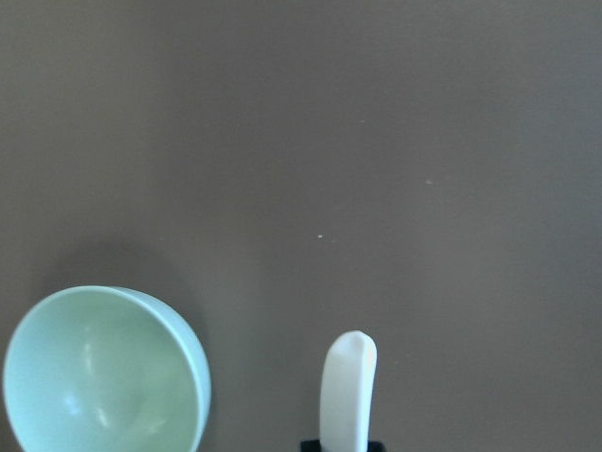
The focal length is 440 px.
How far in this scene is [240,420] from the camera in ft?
1.005

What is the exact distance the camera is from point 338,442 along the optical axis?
143 millimetres

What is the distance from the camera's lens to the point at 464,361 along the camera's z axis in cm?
27.5

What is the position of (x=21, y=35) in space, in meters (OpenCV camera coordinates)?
(-0.207, -0.141, 0.328)

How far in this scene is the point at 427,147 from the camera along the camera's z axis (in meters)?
0.273

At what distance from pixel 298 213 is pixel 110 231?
13.9cm

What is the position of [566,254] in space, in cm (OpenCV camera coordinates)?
(15.7, 1.7, 26.1)

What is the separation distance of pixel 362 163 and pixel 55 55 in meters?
0.237

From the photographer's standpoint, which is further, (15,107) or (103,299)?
(15,107)

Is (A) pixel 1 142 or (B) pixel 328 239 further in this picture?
(A) pixel 1 142

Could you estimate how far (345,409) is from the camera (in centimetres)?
14.3

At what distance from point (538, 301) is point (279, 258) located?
0.530ft

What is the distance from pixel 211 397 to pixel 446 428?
0.516ft

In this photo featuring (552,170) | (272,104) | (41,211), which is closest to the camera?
(552,170)

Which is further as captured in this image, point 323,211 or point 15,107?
point 15,107

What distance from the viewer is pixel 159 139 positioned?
0.309 m

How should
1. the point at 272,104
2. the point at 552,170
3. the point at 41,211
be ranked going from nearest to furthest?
the point at 552,170, the point at 272,104, the point at 41,211

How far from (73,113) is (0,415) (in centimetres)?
24.1

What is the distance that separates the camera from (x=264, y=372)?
301mm

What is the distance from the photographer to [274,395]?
30.0 cm

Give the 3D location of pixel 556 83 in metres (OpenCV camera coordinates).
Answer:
(0.150, -0.083, 0.258)

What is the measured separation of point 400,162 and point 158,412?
0.238 metres

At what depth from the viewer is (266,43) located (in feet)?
0.953
